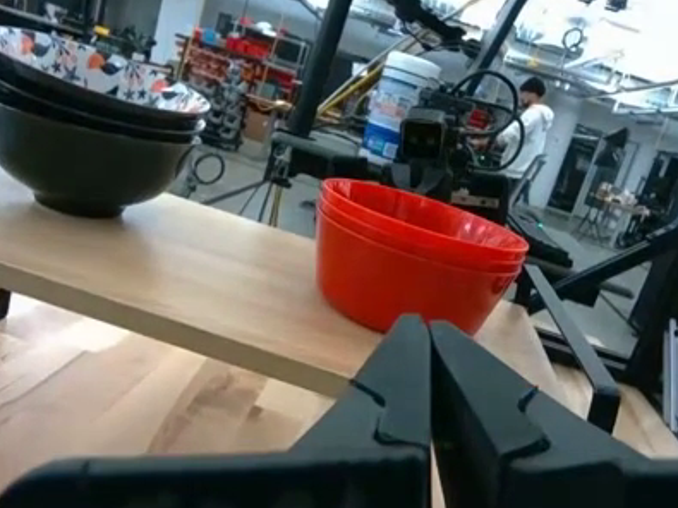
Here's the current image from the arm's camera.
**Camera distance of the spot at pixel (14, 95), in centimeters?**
From the lens, the spot at pixel (14, 95) is about 30.9 cm away.

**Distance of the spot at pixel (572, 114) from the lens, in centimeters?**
The camera sees the spot at pixel (572, 114) at a depth of 425.1 cm.

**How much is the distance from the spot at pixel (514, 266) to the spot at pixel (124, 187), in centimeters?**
Measured point to point, the spot at pixel (514, 266) and the spot at pixel (124, 187) are 24.5 cm apart.

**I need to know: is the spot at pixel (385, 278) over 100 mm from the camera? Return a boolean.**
true

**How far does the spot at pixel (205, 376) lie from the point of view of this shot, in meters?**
The estimated depth of the spot at pixel (205, 376) from the camera is 0.511 m.

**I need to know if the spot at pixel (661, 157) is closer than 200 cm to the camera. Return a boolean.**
false

